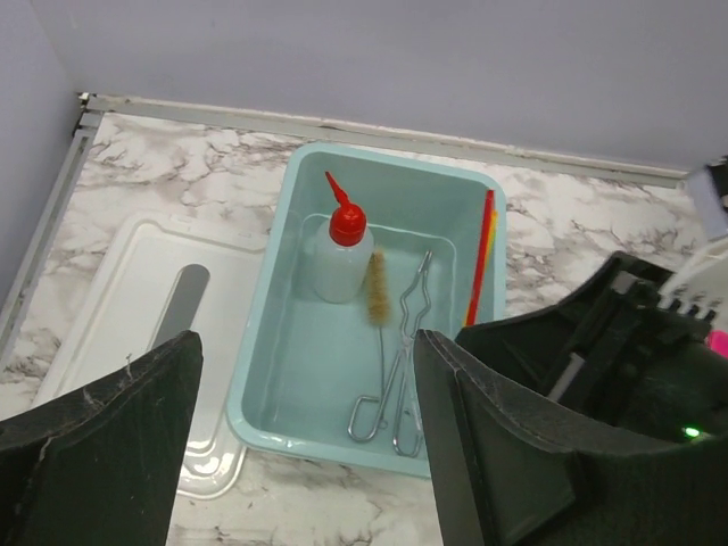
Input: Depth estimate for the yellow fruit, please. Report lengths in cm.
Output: no yellow fruit in this image
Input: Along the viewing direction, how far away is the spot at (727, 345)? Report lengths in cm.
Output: 60.6 cm
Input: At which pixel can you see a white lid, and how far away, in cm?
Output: (138, 330), 50.7 cm
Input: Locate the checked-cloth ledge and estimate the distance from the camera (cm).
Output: no checked-cloth ledge in view
